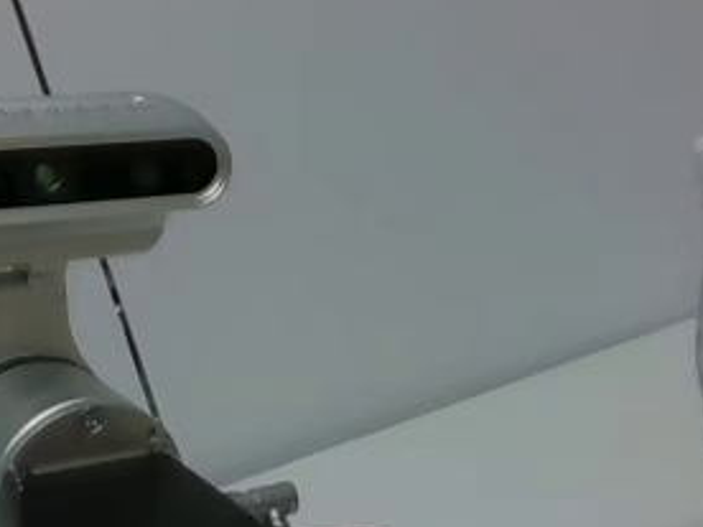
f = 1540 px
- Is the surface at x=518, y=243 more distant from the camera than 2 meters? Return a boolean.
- False
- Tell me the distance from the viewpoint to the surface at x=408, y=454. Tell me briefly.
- From where the picture was taken, the surface at x=408, y=454 is about 0.833 meters away.
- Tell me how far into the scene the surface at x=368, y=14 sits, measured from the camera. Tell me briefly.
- The depth of the surface at x=368, y=14 is 0.870 meters.
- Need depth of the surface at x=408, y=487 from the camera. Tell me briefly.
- The surface at x=408, y=487 lies at roughly 0.782 meters from the camera.
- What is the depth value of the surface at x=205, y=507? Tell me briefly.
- From where the picture was taken, the surface at x=205, y=507 is about 0.394 meters away.
